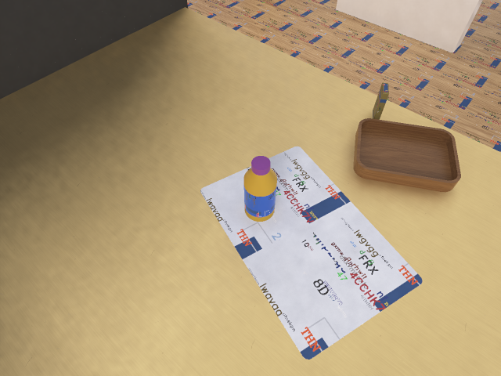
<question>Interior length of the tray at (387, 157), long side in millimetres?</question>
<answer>Roughly 182 mm.</answer>
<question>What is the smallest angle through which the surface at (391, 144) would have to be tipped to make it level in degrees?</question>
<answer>Roughly 0°.</answer>
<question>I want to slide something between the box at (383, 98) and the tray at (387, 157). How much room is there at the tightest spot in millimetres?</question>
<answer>Roughly 23 mm.</answer>
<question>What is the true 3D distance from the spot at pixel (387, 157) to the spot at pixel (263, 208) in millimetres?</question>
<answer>Roughly 303 mm.</answer>
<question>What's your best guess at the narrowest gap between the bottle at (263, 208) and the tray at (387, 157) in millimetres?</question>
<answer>Roughly 184 mm.</answer>
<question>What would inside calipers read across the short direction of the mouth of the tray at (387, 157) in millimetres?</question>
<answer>Roughly 137 mm.</answer>
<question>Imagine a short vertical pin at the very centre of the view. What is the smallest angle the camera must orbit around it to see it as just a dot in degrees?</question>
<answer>Roughly 37°.</answer>
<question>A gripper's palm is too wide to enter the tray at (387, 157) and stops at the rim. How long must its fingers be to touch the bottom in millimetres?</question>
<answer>Roughly 22 mm.</answer>
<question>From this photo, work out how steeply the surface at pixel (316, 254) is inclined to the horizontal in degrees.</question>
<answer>Roughly 0°.</answer>
